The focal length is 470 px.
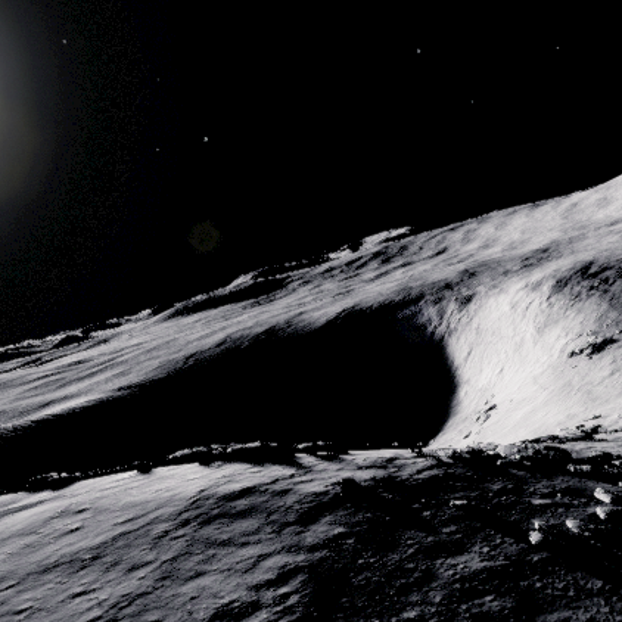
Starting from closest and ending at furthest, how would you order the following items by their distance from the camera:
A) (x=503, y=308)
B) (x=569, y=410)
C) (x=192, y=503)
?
1. (x=192, y=503)
2. (x=569, y=410)
3. (x=503, y=308)

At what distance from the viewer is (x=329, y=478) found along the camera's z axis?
17.3 m

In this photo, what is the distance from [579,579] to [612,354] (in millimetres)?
48691

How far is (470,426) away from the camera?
6091cm

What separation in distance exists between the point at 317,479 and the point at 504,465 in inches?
290

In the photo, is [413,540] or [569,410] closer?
[413,540]

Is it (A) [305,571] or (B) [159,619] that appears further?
(A) [305,571]

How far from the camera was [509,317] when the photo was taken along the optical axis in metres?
73.9

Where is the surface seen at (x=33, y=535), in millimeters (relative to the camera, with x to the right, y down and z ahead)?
(-9247, 7392, 15996)

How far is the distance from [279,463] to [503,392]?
50.4 meters

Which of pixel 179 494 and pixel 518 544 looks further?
pixel 179 494

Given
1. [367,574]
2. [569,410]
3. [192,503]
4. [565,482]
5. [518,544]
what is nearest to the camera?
[367,574]

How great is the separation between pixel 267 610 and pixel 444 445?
174 ft

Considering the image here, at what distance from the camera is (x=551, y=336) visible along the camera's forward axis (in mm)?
62993

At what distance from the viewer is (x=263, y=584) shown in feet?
38.2

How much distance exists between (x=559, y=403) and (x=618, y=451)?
92.3ft

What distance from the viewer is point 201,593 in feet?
37.8

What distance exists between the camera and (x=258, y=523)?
47.1 feet

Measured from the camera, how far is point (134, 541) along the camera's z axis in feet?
46.7

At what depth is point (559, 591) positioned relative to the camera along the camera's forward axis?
10992mm

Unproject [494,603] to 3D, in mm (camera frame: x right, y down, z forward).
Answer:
(3868, 6155, 10683)

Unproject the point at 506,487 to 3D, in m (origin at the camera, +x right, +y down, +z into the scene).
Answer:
(6.53, 5.84, 16.61)

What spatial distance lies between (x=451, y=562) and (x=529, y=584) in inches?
68.7
